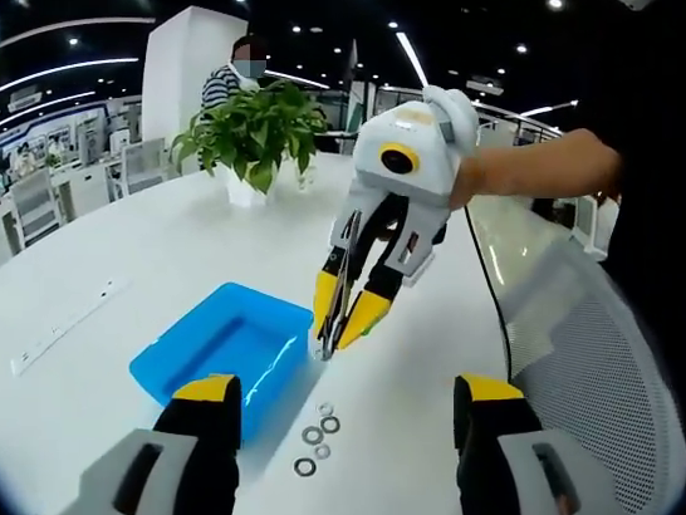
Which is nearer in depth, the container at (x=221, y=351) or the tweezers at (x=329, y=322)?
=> tweezers
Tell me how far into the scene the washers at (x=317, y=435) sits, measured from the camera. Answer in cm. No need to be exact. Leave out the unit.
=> 20
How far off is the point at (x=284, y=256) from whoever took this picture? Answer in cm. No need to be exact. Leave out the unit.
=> 47
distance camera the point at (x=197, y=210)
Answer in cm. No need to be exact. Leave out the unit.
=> 65
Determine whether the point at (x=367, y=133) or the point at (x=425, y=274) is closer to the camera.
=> point at (x=367, y=133)
